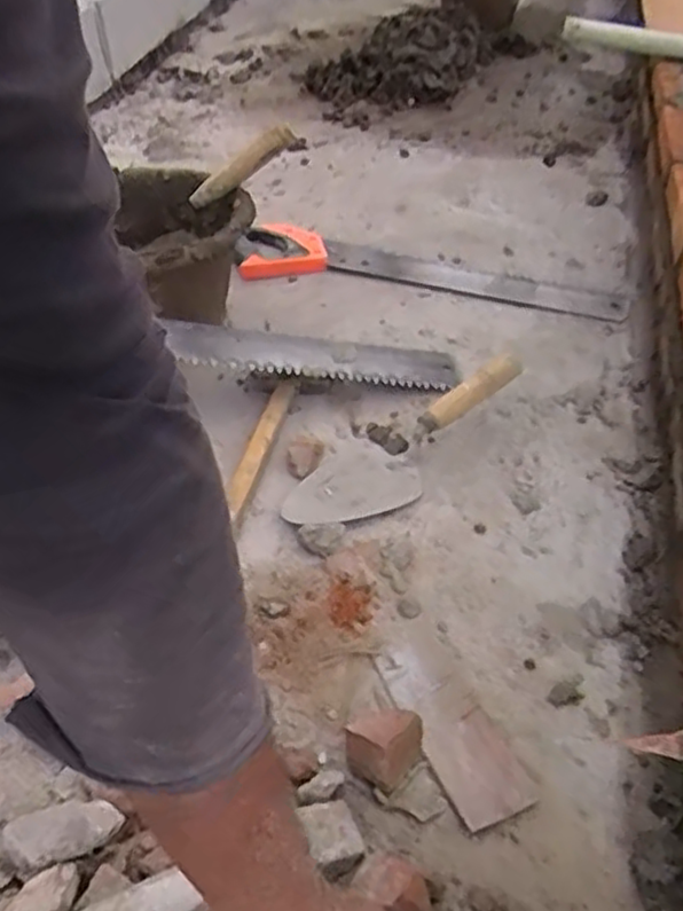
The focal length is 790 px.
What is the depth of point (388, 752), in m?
0.552
